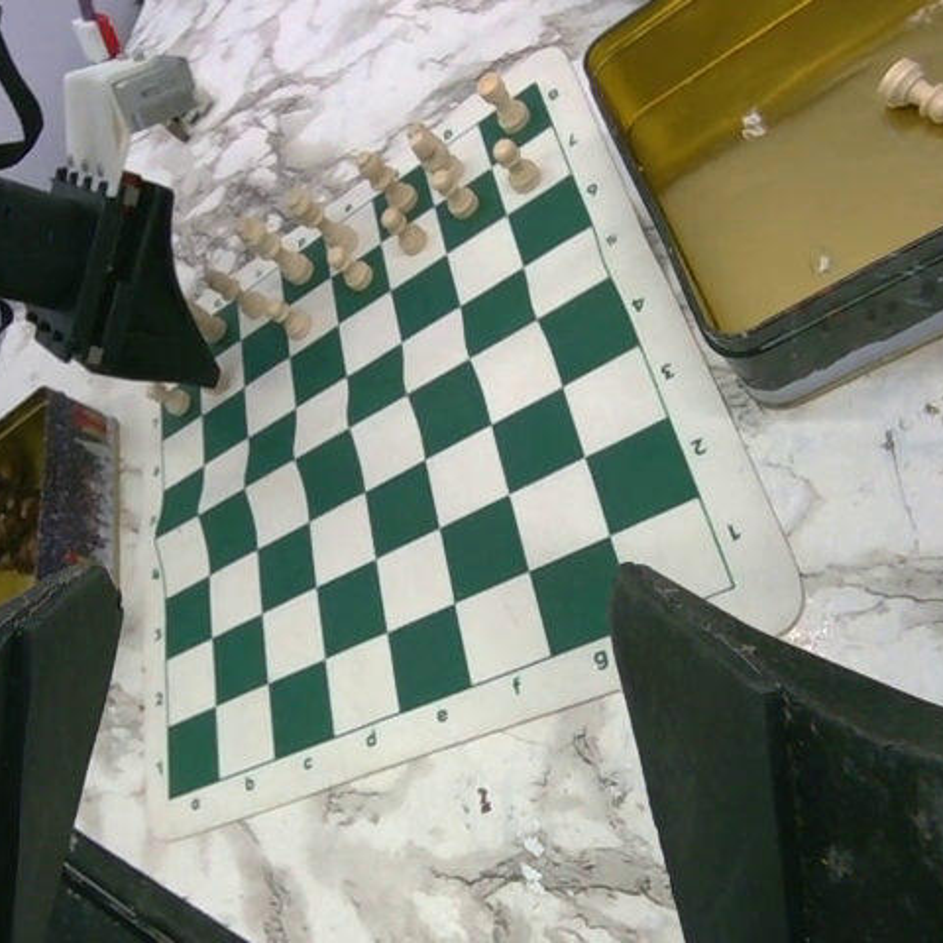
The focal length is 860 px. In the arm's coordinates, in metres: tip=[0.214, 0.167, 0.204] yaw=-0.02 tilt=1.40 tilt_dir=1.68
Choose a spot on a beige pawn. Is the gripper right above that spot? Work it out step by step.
Beige pawn: at (908, 89)
Spot straight below the gripper: (716, 747)
Offset right in the picture ≈ 0.118 m
Offset up in the picture ≈ 0.219 m
Picture right, in the arm's axes = (cos(yaw), sin(yaw)) = (cos(-0.02), sin(-0.02)) = (1.000, -0.020)
Picture up, in the arm's axes = (-sin(yaw), cos(yaw)) = (0.020, 1.000)
Move = offset right · picture right + offset up · picture up = 0.118 · (1.000, -0.020) + 0.219 · (0.020, 1.000) = (0.122, 0.217) m
Goal = tip + move = (0.214, 0.167) + (0.122, 0.217) = (0.336, 0.384) m
Length of the move = √(0.122² + 0.217²) = 0.249 m
Lined up (within 0.02 m)? 0.249 ≥ 0.02, so no
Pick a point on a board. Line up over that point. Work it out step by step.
Board: at (474, 446)
Spot straight below the gripper: (716, 747)
Offset right in the picture ≈ -0.084 m
Offset up in the picture ≈ 0.142 m
Picture right, in the arm's axes = (cos(yaw), sin(yaw)) = (cos(-0.02), sin(-0.02)) = (1.000, -0.020)
Picture up, in the arm's axes = (-sin(yaw), cos(yaw)) = (0.020, 1.000)
Move = offset right · picture right + offset up · picture up = -0.084 · (1.000, -0.020) + 0.142 · (0.020, 1.000) = (-0.081, 0.144) m
Goal = tip + move = (0.214, 0.167) + (-0.081, 0.144) = (0.133, 0.311) m
Length of the move = √((-0.081)² + 0.144²) = 0.165 m
Lined up already (within 0.02 m)? 0.165 ≥ 0.02, so no
